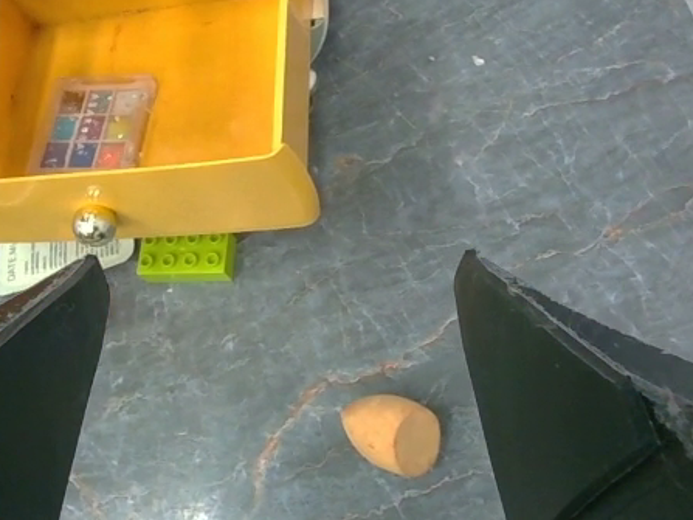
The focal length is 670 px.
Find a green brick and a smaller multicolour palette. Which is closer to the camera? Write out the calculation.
Green brick: at (177, 256), depth ≈ 45.6 cm
Smaller multicolour palette: at (90, 140), depth ≈ 41.1 cm
Depths: 41.1 < 45.6
Answer: smaller multicolour palette
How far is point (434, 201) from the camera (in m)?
0.450
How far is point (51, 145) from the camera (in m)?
0.418
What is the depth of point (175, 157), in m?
0.398
